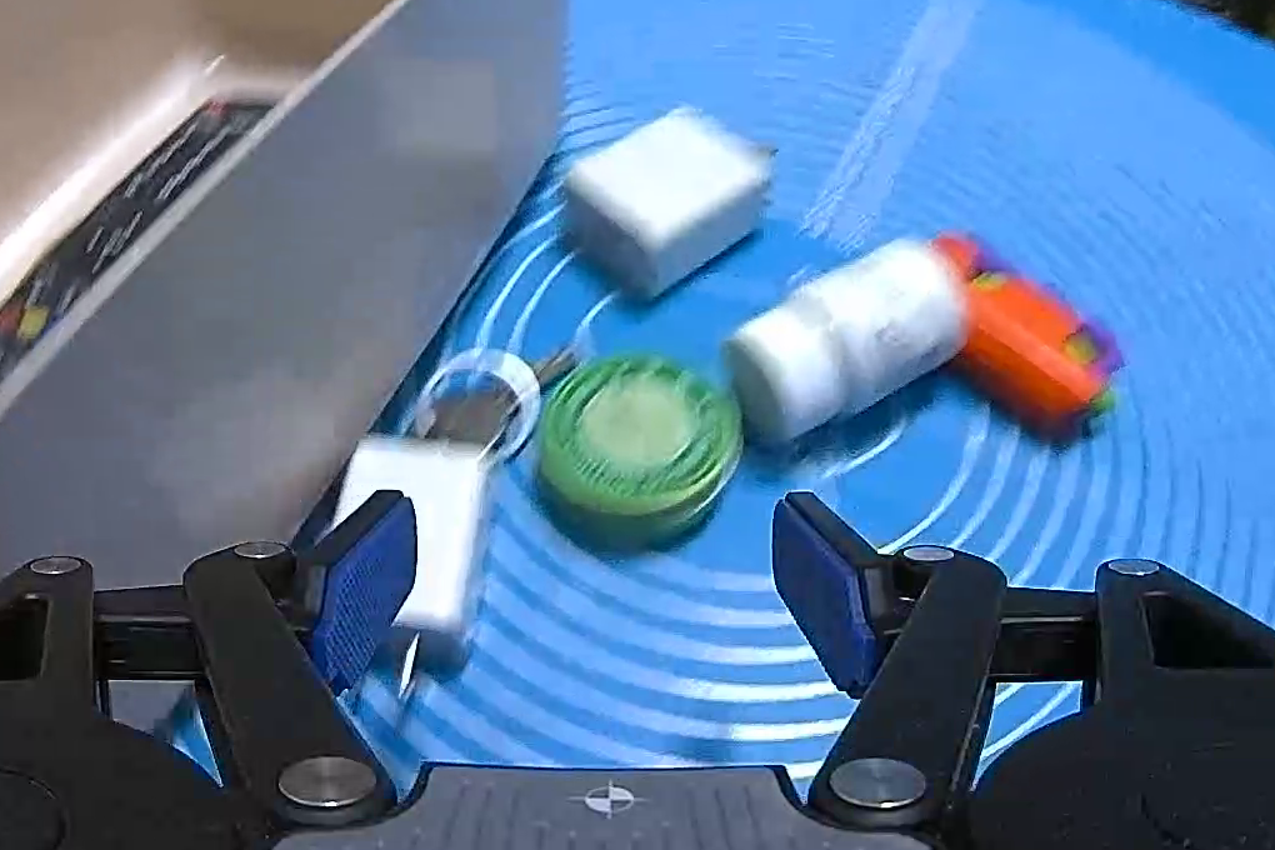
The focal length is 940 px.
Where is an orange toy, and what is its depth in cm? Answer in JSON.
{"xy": [1034, 353], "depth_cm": 24.1}
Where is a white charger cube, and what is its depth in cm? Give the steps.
Position in the image: (679, 189)
Edge pixels: (581, 253), (746, 142)
Apparent size = √((746 − 581)² + (253 − 142)²) = 199 px
Real size ≈ 6.4 cm
Distance from the camera = focal length × real size / apparent size = 940 × 6.4 / 199 = 30.2 cm
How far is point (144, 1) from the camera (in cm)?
34.0
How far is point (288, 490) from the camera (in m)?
0.207
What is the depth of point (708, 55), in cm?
38.1
